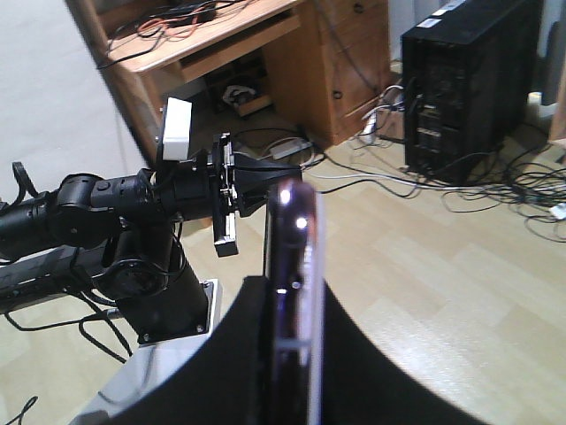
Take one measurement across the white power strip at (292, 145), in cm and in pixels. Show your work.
Real size: about 19.5 cm
Opposite edges: (271, 154), (308, 140)
Size in the image = sqrt((308 - 271)^2 + (154 - 140)^2) = 40 px
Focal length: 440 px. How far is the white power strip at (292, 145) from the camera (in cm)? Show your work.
Distance = focal length * real size / size in the image = 440 * 19.5 / 40 = 214.5 cm
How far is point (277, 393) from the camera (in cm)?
8.2
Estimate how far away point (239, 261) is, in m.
1.661
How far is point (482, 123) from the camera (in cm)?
167.3
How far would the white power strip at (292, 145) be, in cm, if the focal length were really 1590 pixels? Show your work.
Distance = focal length * real size / size in the image = 1590 * 19.5 / 40 = 775.1 cm
